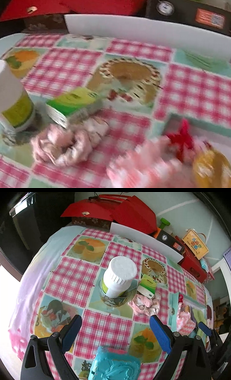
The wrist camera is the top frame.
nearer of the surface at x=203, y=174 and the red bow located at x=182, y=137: The surface at x=203, y=174
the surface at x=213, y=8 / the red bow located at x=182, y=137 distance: 29.8 cm
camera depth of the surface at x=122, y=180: 13.7 cm
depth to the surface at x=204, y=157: 17.0 cm
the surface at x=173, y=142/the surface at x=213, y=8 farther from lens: The surface at x=213, y=8
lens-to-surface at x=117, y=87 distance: 30.1 cm
